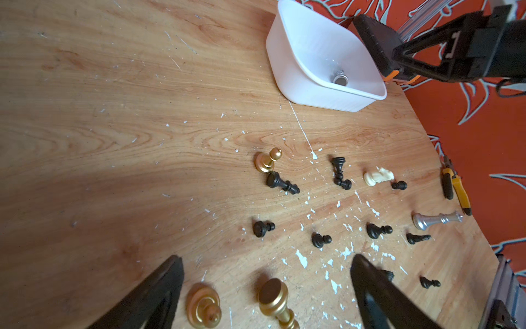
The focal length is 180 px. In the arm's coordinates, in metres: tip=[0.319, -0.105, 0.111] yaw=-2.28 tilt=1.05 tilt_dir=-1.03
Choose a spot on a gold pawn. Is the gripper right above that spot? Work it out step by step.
Gold pawn: at (203, 306)
Spot straight below the gripper: (216, 264)
Error right in the image ~ -0.011 m
Error up in the image ~ -0.025 m
Image right, in the arm's axes = (cos(yaw), sin(yaw)) = (cos(-2.28), sin(-2.28)) = (-0.651, -0.759)
Image up, in the arm's axes = (-sin(yaw), cos(yaw)) = (0.759, -0.651)
Move = error right * image right + error up * image up = -0.011 * (-0.651, -0.759) + (-0.025) * (0.759, -0.651) = (-0.012, 0.025) m
Target = tip + move = (0.319, -0.105) + (-0.012, 0.025) = (0.307, -0.080) m
Distance to move = sqrt((-0.012)**2 + 0.025**2) = 0.028 m
Lined up (within 0.02 m)? 0.028 >= 0.02, so no
